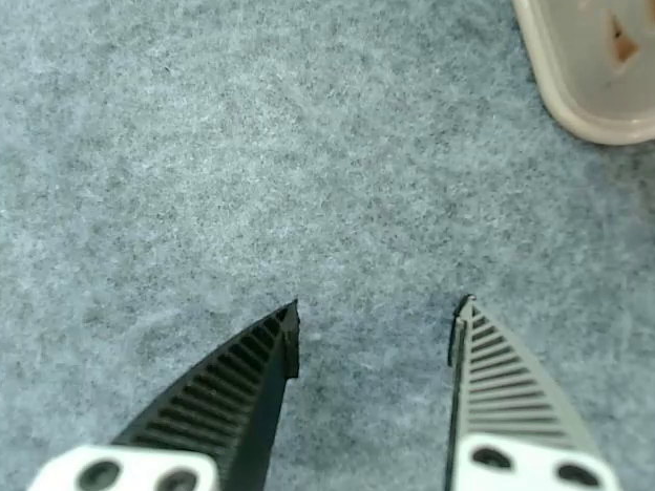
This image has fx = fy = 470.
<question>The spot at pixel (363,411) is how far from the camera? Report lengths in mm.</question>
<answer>123 mm</answer>
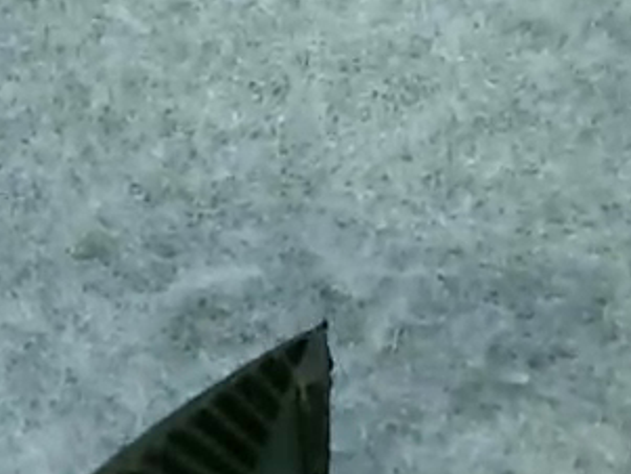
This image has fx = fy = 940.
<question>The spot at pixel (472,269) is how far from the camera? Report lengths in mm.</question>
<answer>136 mm</answer>
